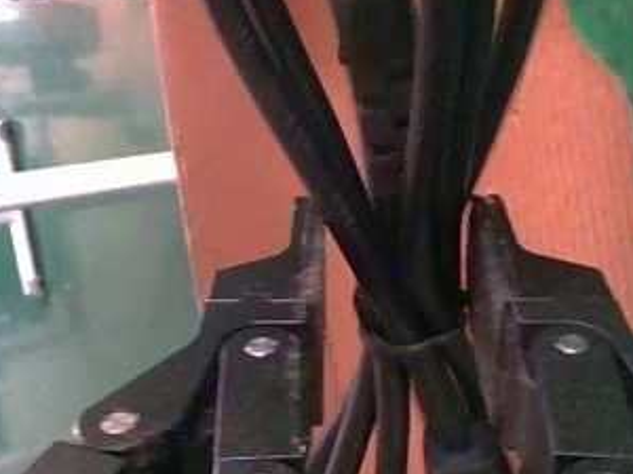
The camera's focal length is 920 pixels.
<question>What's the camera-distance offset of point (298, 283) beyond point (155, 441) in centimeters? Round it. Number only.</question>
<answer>3</answer>
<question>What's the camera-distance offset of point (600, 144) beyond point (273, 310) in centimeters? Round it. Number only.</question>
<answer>12</answer>
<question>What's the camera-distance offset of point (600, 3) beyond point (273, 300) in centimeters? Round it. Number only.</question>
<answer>11</answer>
